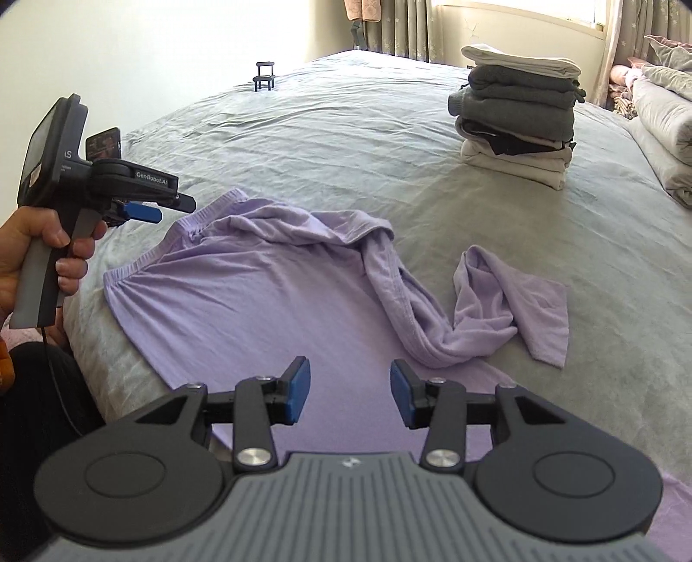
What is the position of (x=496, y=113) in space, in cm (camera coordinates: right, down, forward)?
(21.7, -25.4, 38.6)

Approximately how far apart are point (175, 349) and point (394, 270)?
0.650 ft

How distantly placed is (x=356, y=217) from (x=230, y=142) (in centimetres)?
43.2

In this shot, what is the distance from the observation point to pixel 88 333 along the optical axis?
10.15 inches

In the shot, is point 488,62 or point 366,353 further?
point 488,62

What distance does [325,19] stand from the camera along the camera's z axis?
183.7 cm

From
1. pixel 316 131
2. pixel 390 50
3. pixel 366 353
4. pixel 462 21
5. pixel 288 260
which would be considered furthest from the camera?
pixel 390 50

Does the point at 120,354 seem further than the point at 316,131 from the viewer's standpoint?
No

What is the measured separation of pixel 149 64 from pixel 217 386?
1.83 meters

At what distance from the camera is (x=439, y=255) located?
0.31m

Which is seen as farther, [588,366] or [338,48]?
[338,48]

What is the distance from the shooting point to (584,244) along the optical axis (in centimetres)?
31.4

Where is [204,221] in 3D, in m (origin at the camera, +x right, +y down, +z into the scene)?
(-0.175, -0.080, 0.360)

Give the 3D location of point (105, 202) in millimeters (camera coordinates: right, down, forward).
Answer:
(-208, -72, 210)

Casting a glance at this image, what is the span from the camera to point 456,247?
317 mm

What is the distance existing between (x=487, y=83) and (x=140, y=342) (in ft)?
1.78

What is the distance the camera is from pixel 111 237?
38.3 centimetres

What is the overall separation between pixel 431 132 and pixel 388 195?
10.28 inches

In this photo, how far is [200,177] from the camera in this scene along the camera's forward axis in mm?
475

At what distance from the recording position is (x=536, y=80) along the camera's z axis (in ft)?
1.07

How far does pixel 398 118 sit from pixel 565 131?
1.209ft

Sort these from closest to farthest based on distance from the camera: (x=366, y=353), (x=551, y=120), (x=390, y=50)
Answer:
(x=366, y=353) < (x=551, y=120) < (x=390, y=50)

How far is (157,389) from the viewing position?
8.46 inches
